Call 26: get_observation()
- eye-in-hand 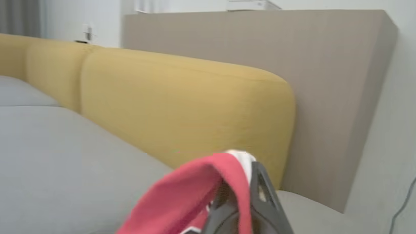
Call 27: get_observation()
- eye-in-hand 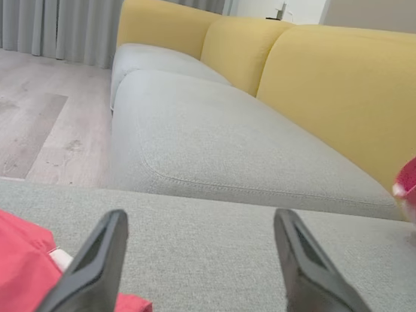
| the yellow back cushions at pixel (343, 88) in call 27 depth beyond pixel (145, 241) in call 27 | 78.5 centimetres |
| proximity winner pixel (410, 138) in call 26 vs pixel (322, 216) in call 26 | pixel (322, 216) in call 26 |
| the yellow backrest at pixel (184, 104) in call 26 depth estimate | 82.8 centimetres |
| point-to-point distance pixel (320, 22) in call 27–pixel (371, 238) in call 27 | 171.0 centimetres |
